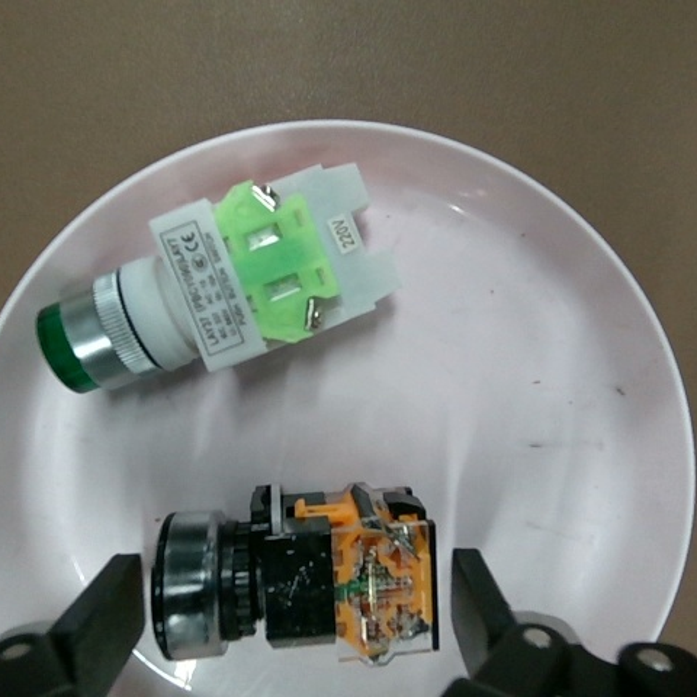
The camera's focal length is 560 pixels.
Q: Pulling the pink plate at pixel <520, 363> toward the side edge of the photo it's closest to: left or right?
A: Right.
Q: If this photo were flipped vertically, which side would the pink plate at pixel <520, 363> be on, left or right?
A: Right.
